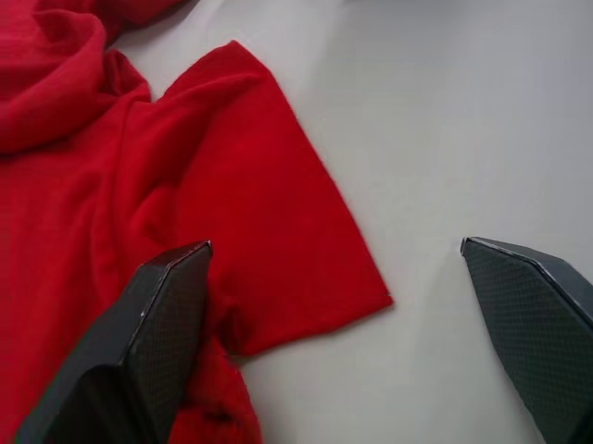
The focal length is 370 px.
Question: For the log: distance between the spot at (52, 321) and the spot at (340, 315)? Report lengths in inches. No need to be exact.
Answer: Straight line: 3 in.

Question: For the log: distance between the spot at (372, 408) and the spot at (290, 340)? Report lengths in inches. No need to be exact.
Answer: Straight line: 1 in.

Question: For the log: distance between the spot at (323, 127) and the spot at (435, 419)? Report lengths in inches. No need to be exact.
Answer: Straight line: 4 in.

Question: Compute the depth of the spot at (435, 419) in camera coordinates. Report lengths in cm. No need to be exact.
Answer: It's 8 cm away.

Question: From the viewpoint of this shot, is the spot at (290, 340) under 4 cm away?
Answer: nope

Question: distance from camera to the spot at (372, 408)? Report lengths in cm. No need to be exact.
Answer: It's roughly 9 cm from the lens.

